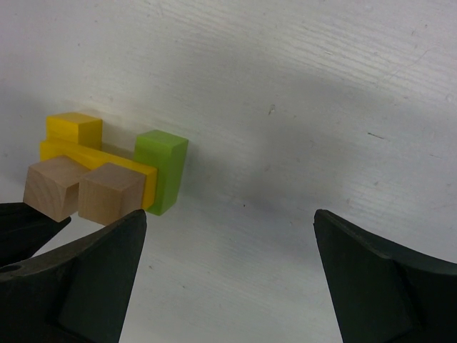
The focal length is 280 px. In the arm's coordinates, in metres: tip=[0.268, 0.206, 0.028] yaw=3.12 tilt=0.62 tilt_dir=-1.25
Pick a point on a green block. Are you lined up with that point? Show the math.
Green block: pixel (163, 170)
Spot straight below the gripper: (247, 185)
Gap right in the image: about -0.047 m
Gap up in the image: about 0.014 m
Image right, in the arm's axes = (cos(yaw), sin(yaw)) = (cos(3.12), sin(3.12)) = (-1.000, 0.022)
Image up, in the arm's axes = (-sin(yaw), cos(yaw)) = (-0.022, -1.000)
Move = gap right * image right + gap up * image up = -0.047 * (-1.000, 0.022) + 0.014 * (-0.022, -1.000) = (0.047, -0.015) m
New position = tip + move = (0.268, 0.206) + (0.047, -0.015) = (0.315, 0.191) m
Distance to move = sqrt(0.047^2 + (-0.015)^2) = 0.049 m
Lined up (within 0.02 m)? 0.049 >= 0.02, so no
